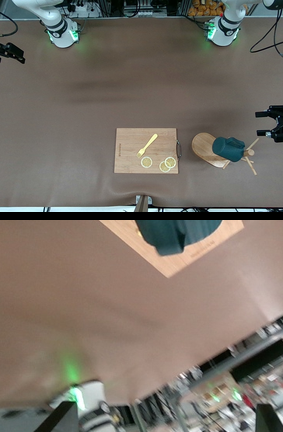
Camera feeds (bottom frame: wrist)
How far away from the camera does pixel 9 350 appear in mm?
839

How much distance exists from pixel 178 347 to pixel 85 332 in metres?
0.57

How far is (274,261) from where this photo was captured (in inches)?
38.77

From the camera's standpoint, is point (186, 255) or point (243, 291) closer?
point (186, 255)

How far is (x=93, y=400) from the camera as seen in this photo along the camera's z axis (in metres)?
1.25

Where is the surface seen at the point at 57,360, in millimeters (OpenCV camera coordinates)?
(-259, 107, 999)

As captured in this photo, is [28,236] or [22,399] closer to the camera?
[28,236]

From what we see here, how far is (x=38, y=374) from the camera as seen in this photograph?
102.9 centimetres

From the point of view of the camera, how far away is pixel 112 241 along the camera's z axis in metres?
0.62

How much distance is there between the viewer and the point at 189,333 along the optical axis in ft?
4.17

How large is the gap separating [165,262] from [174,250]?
20.03 inches

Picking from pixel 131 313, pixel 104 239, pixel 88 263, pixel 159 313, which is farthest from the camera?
pixel 159 313

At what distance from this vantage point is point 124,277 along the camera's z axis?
0.75 metres

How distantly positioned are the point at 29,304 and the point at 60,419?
606 millimetres

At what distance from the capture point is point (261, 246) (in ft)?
2.84

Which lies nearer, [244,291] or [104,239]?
[104,239]

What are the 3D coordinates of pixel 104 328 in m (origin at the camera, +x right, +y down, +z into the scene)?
(-0.108, 0.008, 0.941)

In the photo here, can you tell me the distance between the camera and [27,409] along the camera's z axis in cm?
127.1

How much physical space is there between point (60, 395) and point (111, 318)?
528 millimetres

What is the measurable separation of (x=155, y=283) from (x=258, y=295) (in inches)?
23.61

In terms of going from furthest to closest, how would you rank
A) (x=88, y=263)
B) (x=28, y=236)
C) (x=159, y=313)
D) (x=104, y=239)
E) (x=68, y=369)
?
(x=68, y=369)
(x=159, y=313)
(x=88, y=263)
(x=104, y=239)
(x=28, y=236)

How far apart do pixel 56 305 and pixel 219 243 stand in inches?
17.20

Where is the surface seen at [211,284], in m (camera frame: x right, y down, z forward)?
(0.230, -0.135, 0.960)
